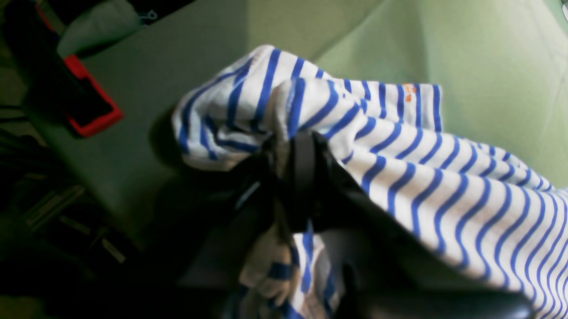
Q: Assess if point (85, 14) is at a larger distance from the camera than the red clamp at pixel (91, 103).
[A] Yes [B] No
A: A
Q: i need the depth for point (171, 184)
[A] 89 millimetres [B] 167 millimetres
A: B
Q: Let me know the depth of point (472, 33).
[A] 130 millimetres [B] 285 millimetres
A: B
Q: Distance from camera to point (76, 153): does it exceed 87 millimetres?
[A] Yes [B] No
A: A
